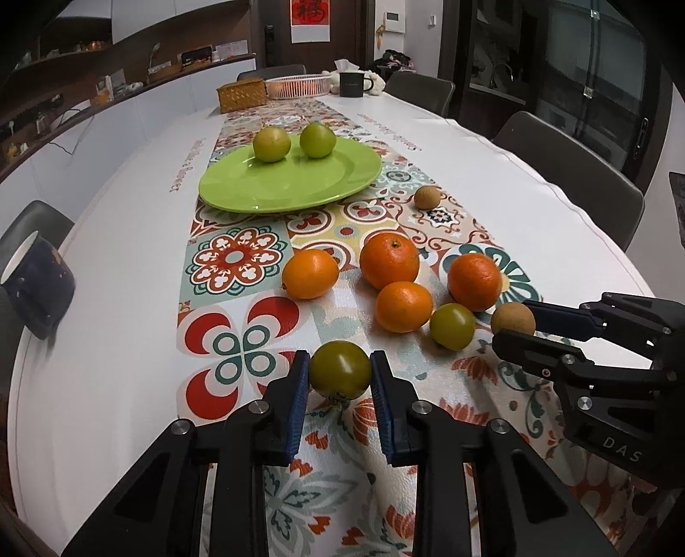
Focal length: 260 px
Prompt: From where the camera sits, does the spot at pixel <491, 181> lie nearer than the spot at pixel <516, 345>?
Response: no

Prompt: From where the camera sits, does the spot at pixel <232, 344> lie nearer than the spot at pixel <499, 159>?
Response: yes

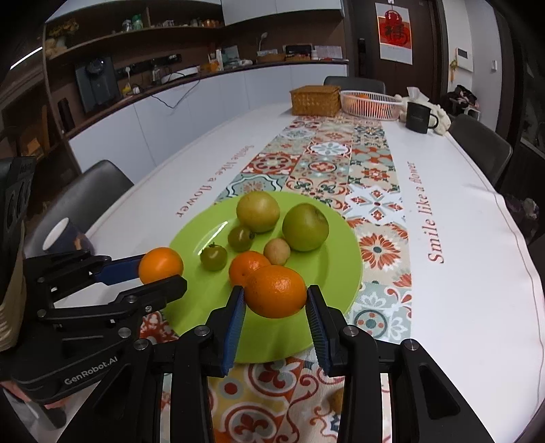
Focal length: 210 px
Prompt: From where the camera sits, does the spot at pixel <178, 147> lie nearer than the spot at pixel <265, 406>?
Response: no

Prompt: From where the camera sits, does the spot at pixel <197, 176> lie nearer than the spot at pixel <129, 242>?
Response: no

